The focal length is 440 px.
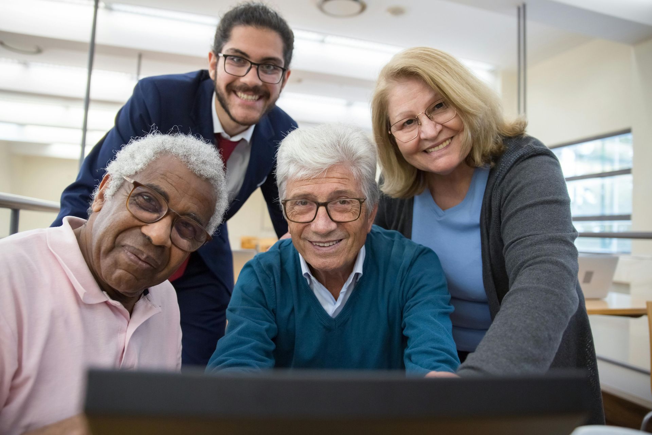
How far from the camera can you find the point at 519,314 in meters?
0.82

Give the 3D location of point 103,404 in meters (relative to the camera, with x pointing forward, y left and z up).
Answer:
(0.31, 0.16, -0.13)

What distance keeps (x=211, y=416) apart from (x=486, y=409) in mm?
204

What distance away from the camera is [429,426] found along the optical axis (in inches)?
13.1

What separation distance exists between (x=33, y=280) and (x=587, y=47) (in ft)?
23.8

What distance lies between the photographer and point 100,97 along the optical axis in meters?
7.47

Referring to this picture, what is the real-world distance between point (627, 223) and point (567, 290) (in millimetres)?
5933

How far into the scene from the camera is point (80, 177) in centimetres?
146

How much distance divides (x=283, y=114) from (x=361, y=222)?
3.27 feet

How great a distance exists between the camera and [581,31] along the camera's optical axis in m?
4.77

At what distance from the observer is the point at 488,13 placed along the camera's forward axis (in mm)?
5277

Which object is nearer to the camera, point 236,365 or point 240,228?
point 236,365

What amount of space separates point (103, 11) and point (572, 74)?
6.38 m

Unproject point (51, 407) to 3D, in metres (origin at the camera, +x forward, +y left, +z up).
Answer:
(0.81, 0.51, -0.35)

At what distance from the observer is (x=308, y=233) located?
1205mm

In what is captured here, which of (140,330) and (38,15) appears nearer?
(140,330)

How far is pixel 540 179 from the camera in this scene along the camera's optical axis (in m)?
1.12

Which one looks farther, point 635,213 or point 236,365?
point 635,213

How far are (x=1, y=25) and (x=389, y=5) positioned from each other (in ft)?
15.0

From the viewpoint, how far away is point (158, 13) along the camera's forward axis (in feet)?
17.7

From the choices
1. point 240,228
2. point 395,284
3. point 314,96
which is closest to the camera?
point 395,284

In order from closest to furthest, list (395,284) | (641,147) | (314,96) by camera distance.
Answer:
(395,284)
(641,147)
(314,96)

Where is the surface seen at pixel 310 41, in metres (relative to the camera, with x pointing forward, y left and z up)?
(6.00, 0.21, 2.40)
